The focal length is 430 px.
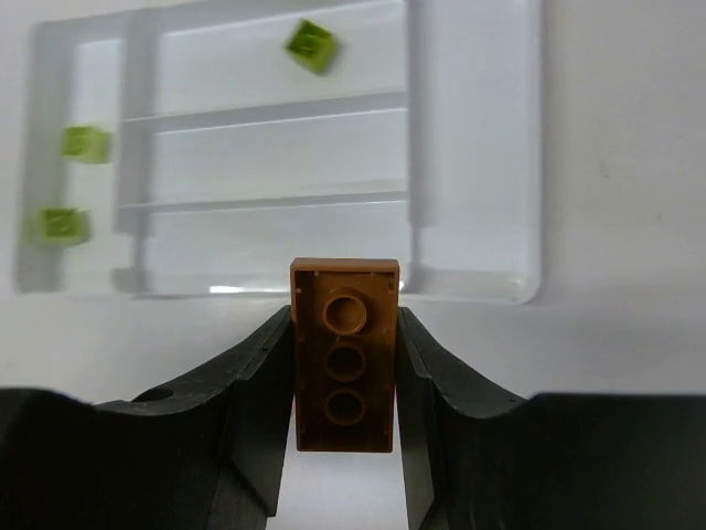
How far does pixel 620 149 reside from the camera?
0.329 metres

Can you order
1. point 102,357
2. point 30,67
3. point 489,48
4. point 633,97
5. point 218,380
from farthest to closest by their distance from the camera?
1. point 30,67
2. point 102,357
3. point 489,48
4. point 633,97
5. point 218,380

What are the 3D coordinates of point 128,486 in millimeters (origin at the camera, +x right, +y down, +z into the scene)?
(-26, 25, 48)

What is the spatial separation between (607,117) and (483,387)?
0.331 m

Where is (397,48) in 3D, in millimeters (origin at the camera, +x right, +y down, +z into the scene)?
(30, -185, 373)

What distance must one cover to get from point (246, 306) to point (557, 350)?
0.260 m

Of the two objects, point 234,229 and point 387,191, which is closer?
point 387,191

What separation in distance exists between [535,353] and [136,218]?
0.370m

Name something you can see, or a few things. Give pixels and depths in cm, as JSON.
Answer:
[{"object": "brown brick", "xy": [344, 364], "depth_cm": 13.4}]

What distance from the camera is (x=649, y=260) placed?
0.319m

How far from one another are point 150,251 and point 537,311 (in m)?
0.349

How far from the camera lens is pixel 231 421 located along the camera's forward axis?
72 millimetres

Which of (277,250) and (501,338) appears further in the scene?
(277,250)

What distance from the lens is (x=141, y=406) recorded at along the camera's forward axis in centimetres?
6.4

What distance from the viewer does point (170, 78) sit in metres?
0.420

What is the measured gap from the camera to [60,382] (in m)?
0.425

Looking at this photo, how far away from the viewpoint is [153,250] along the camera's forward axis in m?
0.409

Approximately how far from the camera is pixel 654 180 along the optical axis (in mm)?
323
